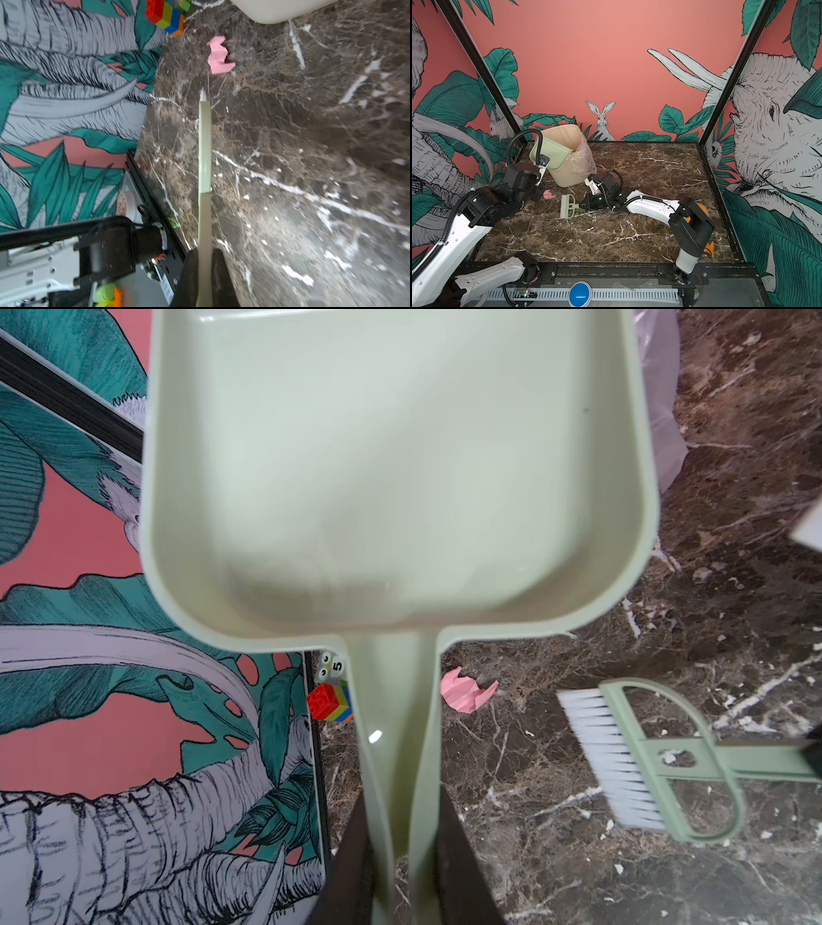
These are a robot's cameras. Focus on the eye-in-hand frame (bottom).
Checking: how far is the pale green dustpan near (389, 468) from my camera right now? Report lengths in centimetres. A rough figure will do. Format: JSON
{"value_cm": 10}

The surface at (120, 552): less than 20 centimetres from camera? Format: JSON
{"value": false}

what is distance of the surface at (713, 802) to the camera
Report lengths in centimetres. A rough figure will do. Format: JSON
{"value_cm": 30}

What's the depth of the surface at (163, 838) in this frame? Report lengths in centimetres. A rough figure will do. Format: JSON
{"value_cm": 35}

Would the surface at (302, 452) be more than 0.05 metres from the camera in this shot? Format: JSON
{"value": true}

